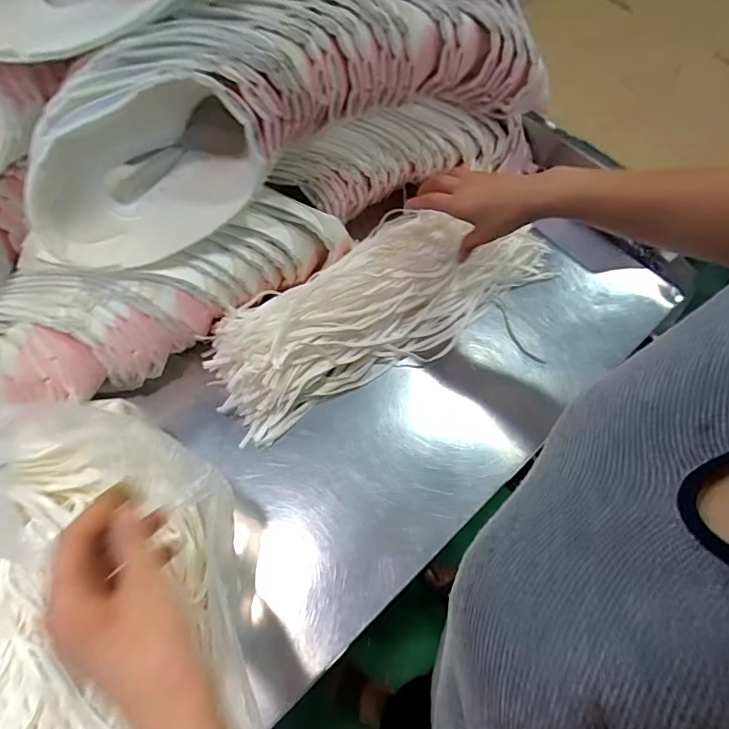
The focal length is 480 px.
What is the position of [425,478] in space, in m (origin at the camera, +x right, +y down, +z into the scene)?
(0.071, 0.133, 0.561)

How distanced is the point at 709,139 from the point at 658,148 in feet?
0.377

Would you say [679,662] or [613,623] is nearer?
[679,662]

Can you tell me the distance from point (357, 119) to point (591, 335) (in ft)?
1.401

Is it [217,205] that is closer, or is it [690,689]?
[690,689]

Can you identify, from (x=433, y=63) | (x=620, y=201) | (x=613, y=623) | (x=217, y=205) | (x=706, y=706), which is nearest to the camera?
(x=706, y=706)

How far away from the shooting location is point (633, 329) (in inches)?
26.76

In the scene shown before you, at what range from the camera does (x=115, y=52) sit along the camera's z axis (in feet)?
1.377

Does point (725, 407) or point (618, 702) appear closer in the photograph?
point (618, 702)

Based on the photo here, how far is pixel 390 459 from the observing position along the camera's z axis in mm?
573

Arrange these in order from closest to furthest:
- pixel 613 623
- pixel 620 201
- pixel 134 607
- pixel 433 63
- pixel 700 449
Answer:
1. pixel 613 623
2. pixel 700 449
3. pixel 134 607
4. pixel 620 201
5. pixel 433 63

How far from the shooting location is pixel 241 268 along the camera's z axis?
535 millimetres

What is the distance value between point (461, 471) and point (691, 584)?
0.405 m

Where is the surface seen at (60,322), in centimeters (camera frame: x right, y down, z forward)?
(-29.7, -4.1, 46.9)

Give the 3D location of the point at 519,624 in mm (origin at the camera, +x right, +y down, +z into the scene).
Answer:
(63, 105, 195)

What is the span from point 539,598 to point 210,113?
522 mm

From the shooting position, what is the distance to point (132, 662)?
23.4cm

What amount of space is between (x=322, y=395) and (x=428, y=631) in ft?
2.892

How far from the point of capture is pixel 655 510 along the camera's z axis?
0.631ft

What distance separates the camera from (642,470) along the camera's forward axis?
212mm

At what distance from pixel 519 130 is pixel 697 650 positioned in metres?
0.713

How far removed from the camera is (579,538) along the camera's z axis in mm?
204

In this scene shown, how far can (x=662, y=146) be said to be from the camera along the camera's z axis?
1043 mm
